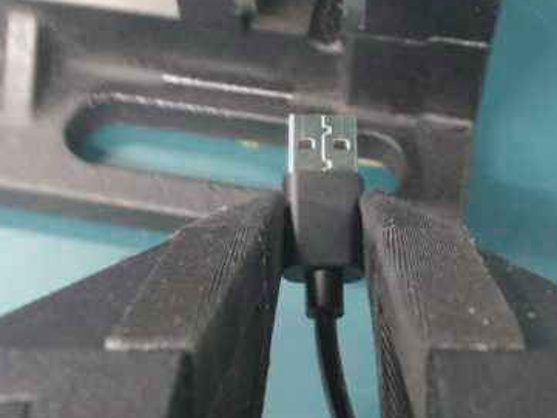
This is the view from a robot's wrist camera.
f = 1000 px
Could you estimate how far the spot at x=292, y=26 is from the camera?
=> 21.3 centimeters
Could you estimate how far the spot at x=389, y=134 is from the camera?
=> 22.3 centimeters
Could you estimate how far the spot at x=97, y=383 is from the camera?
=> 8.3 centimeters
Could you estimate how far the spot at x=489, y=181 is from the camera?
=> 22.5 centimeters
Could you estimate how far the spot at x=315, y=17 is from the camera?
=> 21.6 centimeters
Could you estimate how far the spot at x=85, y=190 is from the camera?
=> 21.2 centimeters
